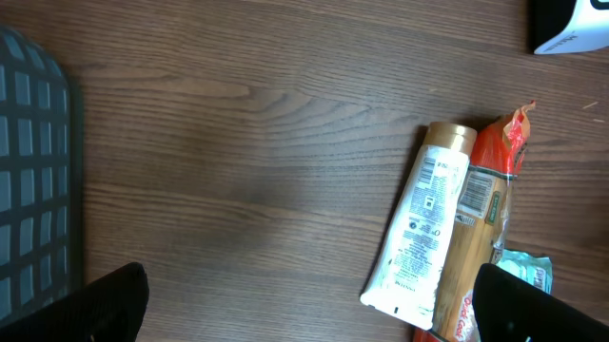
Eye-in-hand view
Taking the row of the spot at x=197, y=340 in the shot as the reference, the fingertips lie above it.
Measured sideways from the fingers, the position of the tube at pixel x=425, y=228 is 0.123 m right.
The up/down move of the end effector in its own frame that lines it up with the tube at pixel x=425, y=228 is 0.119 m down.
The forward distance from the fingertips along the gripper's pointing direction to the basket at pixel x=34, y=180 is 0.133 m.
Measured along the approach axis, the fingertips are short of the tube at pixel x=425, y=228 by 0.188 m.
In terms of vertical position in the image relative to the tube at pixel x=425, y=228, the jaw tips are further down.
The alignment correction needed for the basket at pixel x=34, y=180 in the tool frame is 0.204 m left and 0.035 m down.
